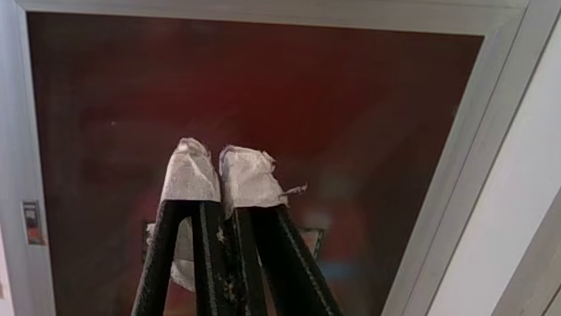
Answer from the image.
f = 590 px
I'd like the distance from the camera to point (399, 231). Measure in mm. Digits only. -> 940
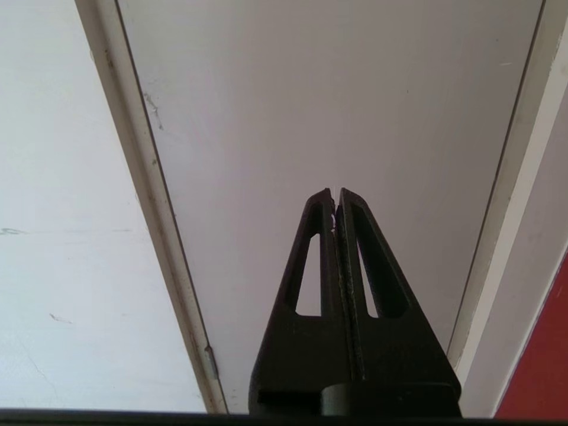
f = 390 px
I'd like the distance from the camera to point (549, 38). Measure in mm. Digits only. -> 469
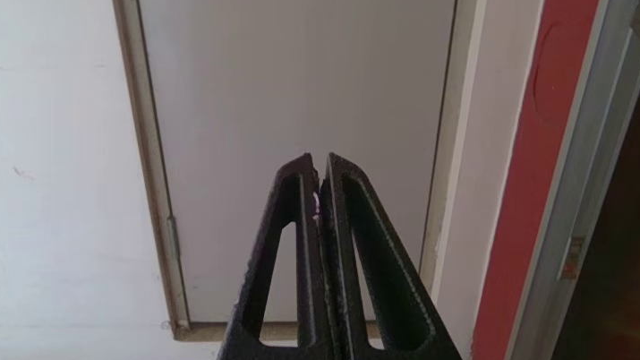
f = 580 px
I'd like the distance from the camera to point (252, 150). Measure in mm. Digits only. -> 1095
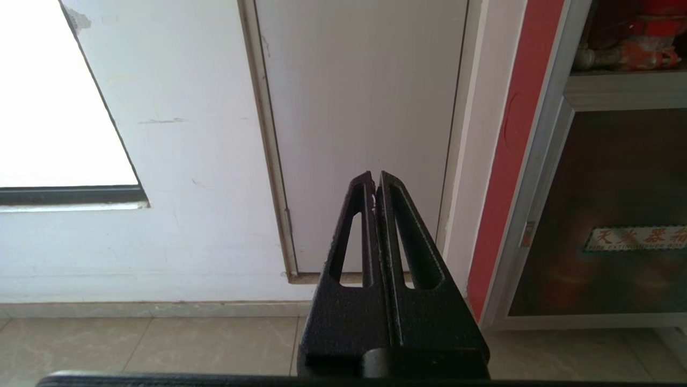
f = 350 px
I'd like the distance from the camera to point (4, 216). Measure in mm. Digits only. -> 1239
